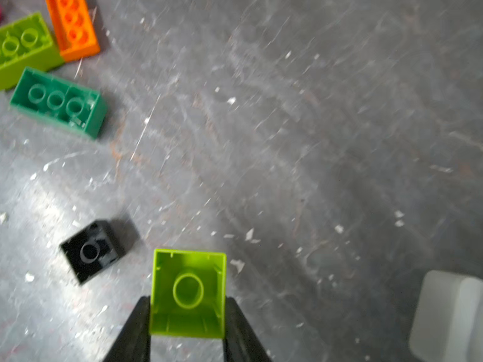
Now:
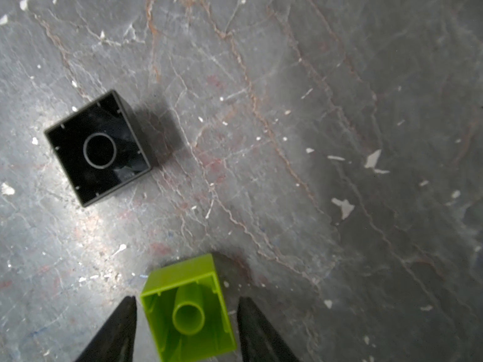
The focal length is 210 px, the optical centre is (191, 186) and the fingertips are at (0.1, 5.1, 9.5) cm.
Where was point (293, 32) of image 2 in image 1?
[195, 170]
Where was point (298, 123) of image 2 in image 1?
[205, 218]
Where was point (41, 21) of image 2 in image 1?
[55, 175]
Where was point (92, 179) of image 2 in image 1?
[85, 267]
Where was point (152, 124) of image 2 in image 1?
[120, 228]
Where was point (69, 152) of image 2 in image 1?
[72, 254]
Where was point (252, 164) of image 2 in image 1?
[181, 245]
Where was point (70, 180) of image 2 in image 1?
[72, 268]
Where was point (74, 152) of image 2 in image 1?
[75, 253]
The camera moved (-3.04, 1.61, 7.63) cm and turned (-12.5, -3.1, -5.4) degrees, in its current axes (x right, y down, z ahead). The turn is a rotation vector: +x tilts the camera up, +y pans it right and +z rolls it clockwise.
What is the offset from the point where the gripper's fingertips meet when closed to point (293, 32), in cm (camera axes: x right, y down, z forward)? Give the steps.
In image 1: (195, 170)
Lens distortion: small
Without the rotation = (195, 170) rotated by (12.5, 3.1, 5.4) degrees = (211, 123)
Parallax in y = 123 − 32 = 91 px
Pixels from centre = 123 − 186 = -63 px
Depth = (focal length × move down − pixels from centre × move ahead) ÷ parallax = (210 × 1.61 − (-63) × 7.63) ÷ 91 = (338.1 − (-480.69)) ÷ 91 = 818.79 ÷ 91 = 9.0 cm
Right of the camera ≈ 4.4 cm
Down from the camera ≈ -6.2 cm
Offset = (right, down, depth) − fingertips = (4.4, -6.2, 9.0) − (0.1, 5.1, 9.5) = (4.3, -11.3, -0.5) cm
Would closing now pinch that exact spot? no
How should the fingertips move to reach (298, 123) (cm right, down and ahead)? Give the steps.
In image 1: (205, 218)
Lens distortion: small
Without the rotation = (205, 218) rotated by (12.5, 3.1, 5.4) degrees = (215, 174)
Parallax in x = 215 − 298 = -83 px
Pixels from centre = 215 − 191 = 24 px
Depth = (focal length × move right − pixels from centre × move ahead) ÷ parallax = (210 × (-3.04) − 24 × 7.63) ÷ (-83) = (-638.4 − 183.12) ÷ (-83) = -821.52 ÷ (-83) = 9.9 cm
Right of the camera ≈ 5.1 cm
Down from the camera ≈ -2.8 cm
Offset = (right, down, depth) − fingertips = (5.1, -2.8, 9.9) − (0.1, 5.1, 9.5) = (5.0, -7.9, 0.4) cm
Would closing now pinch that exact spot? no
